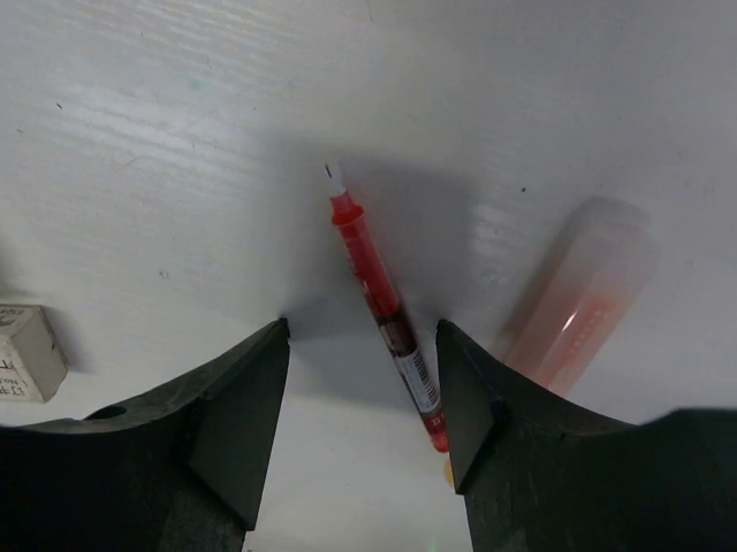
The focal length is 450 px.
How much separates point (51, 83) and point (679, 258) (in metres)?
0.171

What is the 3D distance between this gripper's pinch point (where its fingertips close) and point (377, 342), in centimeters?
0.7

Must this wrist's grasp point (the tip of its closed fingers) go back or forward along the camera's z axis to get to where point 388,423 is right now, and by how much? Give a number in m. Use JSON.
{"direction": "forward", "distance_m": 0.029}

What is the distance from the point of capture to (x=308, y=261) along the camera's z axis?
0.434 ft

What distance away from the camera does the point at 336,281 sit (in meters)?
0.137

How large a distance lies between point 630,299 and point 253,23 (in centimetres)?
12.3

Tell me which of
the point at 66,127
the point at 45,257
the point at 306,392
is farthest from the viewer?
the point at 306,392

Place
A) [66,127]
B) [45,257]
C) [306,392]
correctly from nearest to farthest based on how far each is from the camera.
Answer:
[66,127]
[45,257]
[306,392]

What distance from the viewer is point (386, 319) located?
136 millimetres

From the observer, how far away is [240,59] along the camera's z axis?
0.100 metres

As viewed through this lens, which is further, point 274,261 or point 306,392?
point 306,392

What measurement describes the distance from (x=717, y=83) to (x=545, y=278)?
0.063m

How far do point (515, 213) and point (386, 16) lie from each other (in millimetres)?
59

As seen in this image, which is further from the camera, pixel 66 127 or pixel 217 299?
pixel 217 299

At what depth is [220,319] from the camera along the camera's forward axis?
14.6 centimetres

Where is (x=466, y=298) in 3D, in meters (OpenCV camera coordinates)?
(0.027, 0.008, 0.141)

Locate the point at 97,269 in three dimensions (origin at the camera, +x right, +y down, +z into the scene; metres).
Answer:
(-0.084, -0.001, 0.134)

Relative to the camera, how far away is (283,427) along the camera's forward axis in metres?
0.180

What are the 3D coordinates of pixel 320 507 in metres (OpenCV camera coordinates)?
(-0.028, 0.115, 0.219)

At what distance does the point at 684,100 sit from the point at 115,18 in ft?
0.424

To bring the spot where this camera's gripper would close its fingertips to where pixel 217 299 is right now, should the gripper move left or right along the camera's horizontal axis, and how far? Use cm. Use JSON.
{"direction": "left", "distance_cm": 4.5}

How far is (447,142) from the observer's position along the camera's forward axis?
0.111 metres

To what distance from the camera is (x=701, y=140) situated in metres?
0.111

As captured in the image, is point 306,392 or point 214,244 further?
point 306,392

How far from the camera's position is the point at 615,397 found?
16.9 centimetres

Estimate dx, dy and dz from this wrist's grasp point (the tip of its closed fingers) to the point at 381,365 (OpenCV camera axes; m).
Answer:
(0.007, 0.013, 0.009)
